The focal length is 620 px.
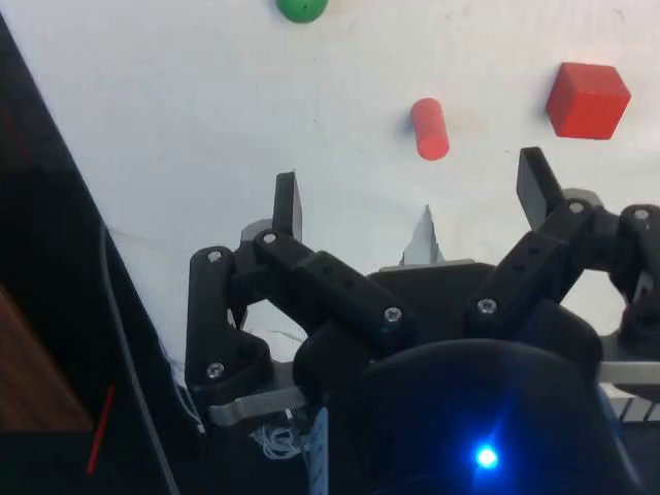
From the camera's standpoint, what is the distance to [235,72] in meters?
0.592

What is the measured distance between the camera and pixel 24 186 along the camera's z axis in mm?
1566

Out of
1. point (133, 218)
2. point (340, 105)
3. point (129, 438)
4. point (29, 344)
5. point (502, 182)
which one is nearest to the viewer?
point (340, 105)

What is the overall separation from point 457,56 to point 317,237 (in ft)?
0.883

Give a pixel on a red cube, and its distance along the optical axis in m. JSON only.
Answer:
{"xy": [587, 100], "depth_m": 0.548}

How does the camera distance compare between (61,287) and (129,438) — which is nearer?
(129,438)

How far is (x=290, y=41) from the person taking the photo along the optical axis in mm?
567

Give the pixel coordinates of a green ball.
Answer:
(303, 9)

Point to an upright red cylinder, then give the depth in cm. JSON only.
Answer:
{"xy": [430, 128], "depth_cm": 57.1}

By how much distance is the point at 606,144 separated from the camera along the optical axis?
63.8 centimetres

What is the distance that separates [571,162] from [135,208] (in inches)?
18.91

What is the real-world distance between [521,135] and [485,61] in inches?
3.74

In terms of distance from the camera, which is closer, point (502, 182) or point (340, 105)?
point (340, 105)

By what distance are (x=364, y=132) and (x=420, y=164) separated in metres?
0.072

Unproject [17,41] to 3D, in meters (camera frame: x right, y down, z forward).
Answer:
(-0.287, -0.198, 0.576)

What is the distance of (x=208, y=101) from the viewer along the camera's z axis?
2.018 ft

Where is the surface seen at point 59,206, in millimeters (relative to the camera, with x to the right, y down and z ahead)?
(-663, -126, 1537)

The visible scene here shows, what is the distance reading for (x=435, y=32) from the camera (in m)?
0.557

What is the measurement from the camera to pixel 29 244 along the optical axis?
1.463m

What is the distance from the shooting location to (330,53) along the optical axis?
574 millimetres
